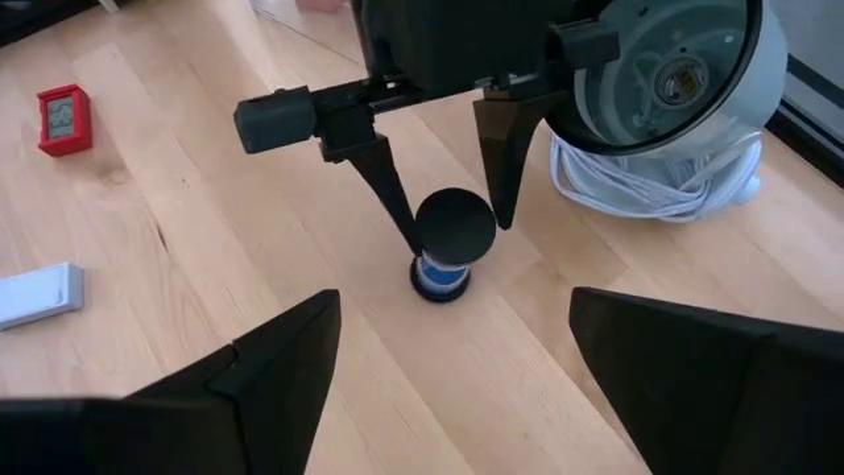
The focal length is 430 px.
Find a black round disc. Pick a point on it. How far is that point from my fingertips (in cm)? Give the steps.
Where the fingertips would meet: at (463, 310), depth ≈ 10.9 cm
Black round disc: at (455, 218), depth ≈ 23.8 cm
Forward = object depth − fingertip depth = 23.8 − 10.9 = 12.9 cm
Right of the fingertips ≈ 0.8 cm
Down from the fingertips ≈ -2.9 cm
Total distance = √(forward² + right² + down²) = √(12.9² + 0.8² + (-2.9)²) = 13.2 cm
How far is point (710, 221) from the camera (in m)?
0.348
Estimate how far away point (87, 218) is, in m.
0.356
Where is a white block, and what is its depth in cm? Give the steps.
Pixel: (42, 292)
Opposite edges: (34, 270), (45, 316)
Span in pixels = √((45 − 34)² + (316 − 270)²) = 47 px
Physical span ≈ 3.7 cm
Distance = focal length × physical span ÷ span in pixels = 430 × 3.7 ÷ 47 = 33.9 cm
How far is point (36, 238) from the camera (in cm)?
35.0
